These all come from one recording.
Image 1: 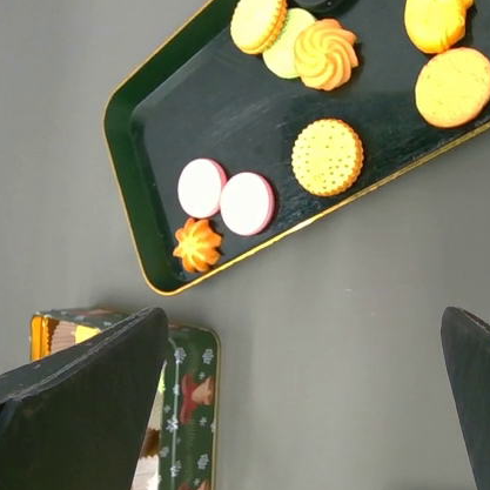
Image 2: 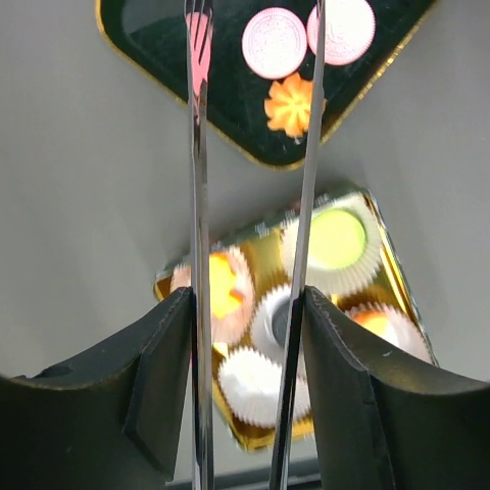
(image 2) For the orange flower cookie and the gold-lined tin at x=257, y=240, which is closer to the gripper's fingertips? The gold-lined tin.
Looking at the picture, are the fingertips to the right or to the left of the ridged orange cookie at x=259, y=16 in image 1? Right.
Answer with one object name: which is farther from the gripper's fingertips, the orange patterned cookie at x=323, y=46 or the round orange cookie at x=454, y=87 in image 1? The orange patterned cookie.
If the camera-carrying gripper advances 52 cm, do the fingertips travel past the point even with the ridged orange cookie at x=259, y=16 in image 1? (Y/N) Y.
